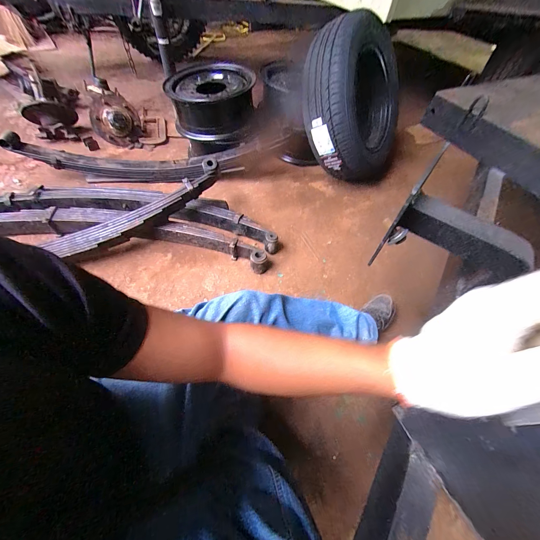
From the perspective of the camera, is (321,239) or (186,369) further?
(321,239)

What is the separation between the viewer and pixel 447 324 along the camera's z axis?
197 mm

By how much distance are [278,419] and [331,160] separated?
1.032 m

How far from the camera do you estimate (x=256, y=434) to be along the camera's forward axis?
0.538 m

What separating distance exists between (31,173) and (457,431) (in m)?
1.782

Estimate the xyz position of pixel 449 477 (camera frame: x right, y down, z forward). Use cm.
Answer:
(20.8, 24.0, 29.0)

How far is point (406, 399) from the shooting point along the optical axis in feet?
0.683

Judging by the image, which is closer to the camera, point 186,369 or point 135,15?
point 186,369

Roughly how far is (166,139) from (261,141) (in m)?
0.609

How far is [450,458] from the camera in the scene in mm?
283

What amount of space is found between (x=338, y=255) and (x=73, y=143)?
150.6cm

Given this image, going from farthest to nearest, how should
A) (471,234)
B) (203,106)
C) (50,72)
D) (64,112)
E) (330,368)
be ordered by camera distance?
(50,72) → (64,112) → (203,106) → (471,234) → (330,368)

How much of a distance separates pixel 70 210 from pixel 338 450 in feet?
4.092

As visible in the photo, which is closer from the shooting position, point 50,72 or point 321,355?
point 321,355

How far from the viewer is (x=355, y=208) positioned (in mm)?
1233

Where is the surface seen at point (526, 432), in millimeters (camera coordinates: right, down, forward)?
(201, 127, 196)

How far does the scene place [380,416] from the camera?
69.8cm

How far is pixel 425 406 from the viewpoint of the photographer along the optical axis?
199 mm

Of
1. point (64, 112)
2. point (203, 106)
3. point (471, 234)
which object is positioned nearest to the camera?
point (471, 234)

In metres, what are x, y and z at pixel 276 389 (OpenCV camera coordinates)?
(0.007, 0.139, 0.290)

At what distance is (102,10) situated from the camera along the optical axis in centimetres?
116.8

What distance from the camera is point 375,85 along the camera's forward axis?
3.594 feet

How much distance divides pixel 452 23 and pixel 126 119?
1.813 metres
